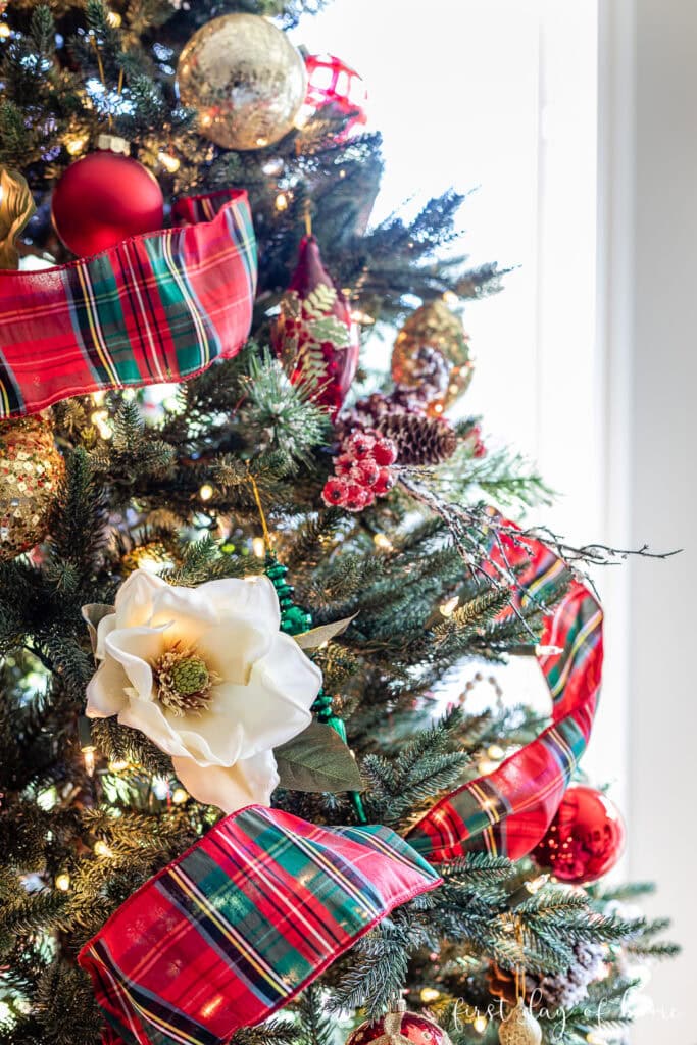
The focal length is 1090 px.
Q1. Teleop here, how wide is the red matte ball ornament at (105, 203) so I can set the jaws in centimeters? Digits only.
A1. 8.1

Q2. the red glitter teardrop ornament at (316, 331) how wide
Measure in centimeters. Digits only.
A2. 7.0

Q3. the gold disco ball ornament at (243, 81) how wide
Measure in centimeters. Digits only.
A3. 9.9

